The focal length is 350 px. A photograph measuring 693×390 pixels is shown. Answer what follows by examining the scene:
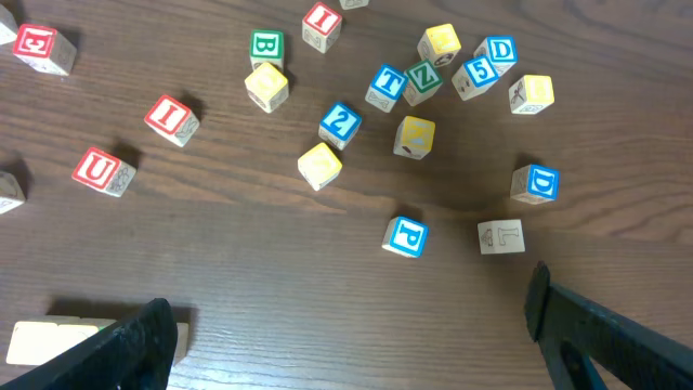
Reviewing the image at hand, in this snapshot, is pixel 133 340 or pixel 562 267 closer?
pixel 133 340

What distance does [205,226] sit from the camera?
328 millimetres

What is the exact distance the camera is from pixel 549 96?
1.196ft

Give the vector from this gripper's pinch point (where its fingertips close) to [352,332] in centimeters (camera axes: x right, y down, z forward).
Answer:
(0.9, 9.4, 23.1)

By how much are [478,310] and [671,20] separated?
1.480ft

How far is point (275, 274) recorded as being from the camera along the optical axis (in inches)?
12.89

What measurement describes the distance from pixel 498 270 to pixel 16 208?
1.494 feet

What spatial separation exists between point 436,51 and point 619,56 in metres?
0.25

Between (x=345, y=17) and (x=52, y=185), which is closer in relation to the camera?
(x=52, y=185)

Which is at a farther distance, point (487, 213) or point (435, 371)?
point (487, 213)

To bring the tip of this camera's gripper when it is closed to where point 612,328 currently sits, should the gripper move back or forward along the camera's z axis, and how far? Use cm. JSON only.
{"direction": "back", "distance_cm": 2.6}

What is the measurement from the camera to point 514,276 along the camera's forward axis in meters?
0.35

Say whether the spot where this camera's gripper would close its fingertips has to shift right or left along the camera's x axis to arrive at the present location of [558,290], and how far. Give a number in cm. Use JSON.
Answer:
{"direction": "right", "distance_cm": 5.1}

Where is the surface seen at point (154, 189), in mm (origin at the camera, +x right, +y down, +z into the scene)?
(-178, -4, 329)

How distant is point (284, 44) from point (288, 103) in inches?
2.20

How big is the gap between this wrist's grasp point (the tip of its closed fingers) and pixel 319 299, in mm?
243

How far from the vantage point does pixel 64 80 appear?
338 mm

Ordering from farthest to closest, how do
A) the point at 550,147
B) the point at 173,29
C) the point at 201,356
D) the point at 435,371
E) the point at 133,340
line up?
the point at 550,147 > the point at 173,29 > the point at 435,371 > the point at 201,356 > the point at 133,340

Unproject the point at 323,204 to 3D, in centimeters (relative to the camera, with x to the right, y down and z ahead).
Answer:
(-2.0, 1.0, 34.5)

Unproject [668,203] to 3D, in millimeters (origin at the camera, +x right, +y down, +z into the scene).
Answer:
(368, 11, 393)

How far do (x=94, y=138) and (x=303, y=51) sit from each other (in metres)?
0.22

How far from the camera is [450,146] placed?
37.3 centimetres

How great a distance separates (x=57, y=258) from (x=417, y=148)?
13.39 inches

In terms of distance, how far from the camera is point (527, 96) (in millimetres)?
362

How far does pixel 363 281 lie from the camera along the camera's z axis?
13.21 inches

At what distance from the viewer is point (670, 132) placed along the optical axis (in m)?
0.41

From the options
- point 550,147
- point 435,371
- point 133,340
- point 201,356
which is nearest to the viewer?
point 133,340
